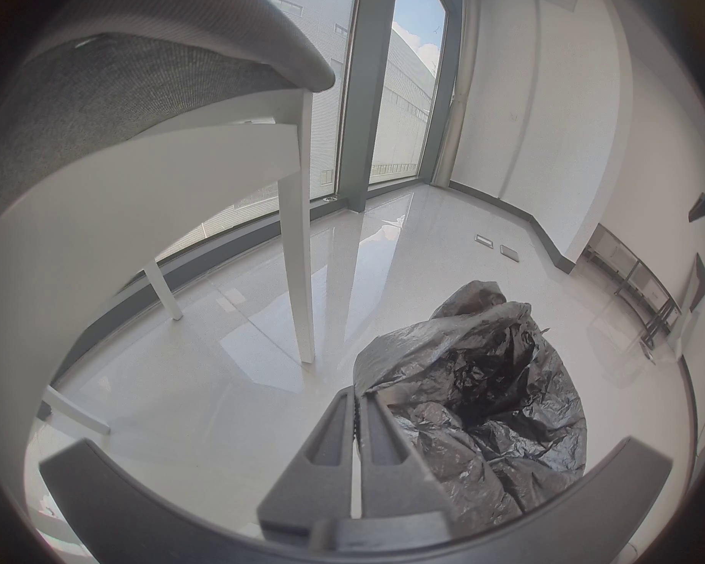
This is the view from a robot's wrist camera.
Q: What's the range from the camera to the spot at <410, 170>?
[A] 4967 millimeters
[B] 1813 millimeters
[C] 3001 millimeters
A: B
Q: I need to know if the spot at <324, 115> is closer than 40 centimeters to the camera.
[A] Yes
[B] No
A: B
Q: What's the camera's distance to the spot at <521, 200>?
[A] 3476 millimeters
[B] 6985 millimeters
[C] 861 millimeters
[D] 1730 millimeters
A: D
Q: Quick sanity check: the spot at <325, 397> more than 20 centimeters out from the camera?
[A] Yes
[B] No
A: A
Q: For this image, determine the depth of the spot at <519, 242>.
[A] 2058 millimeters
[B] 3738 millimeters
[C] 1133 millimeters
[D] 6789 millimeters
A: C
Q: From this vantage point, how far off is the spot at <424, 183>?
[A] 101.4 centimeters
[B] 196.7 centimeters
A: B
